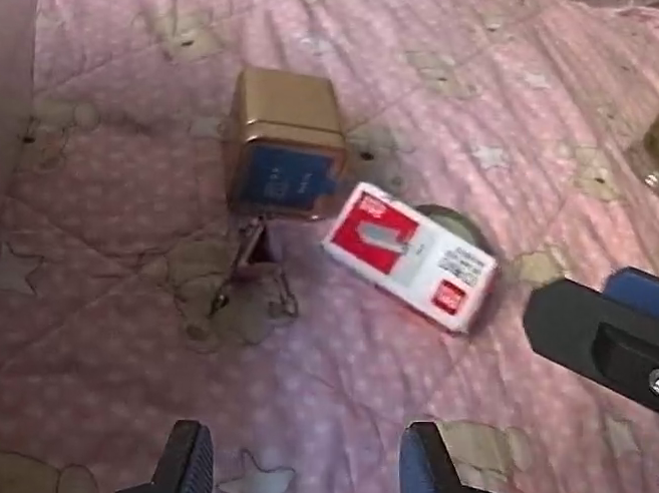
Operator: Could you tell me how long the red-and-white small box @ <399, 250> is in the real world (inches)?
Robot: About 2.8 in.
